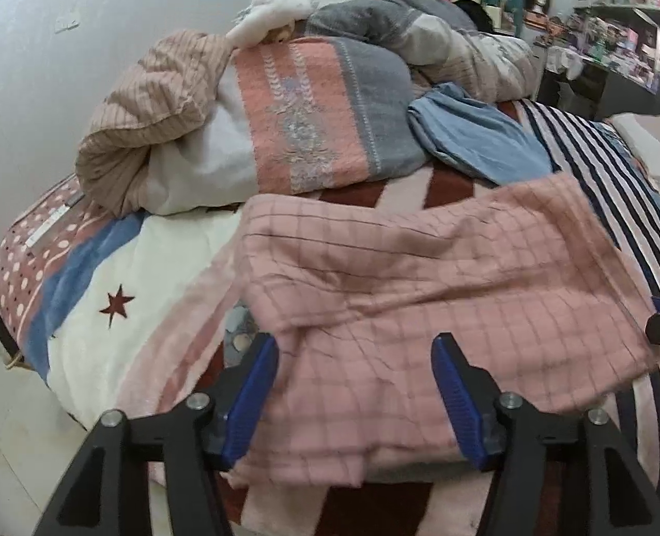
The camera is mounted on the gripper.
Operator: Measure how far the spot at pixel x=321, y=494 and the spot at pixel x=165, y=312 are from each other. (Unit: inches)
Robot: 8.7 inches
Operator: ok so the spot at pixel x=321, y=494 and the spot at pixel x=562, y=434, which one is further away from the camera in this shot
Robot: The spot at pixel x=321, y=494
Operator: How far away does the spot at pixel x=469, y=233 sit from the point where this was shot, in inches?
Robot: 8.2 inches
